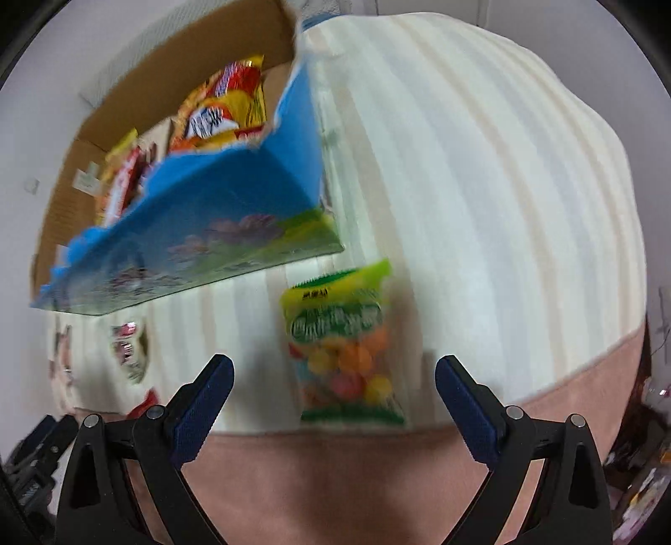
(1) The point at <127, 312> closer than the point at <513, 428>?
Solution: No.
(2) distance from the point at <513, 428> to the point at <127, 312> in millimetres?
Solution: 351
